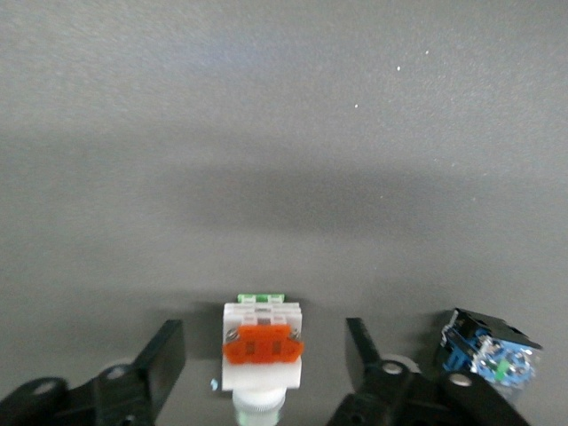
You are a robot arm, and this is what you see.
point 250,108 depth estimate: 15.2 cm
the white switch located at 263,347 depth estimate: 15.3 cm
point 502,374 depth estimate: 17.3 cm
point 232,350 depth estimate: 15.2 cm
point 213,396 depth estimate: 19.3 cm
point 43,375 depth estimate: 17.8 cm
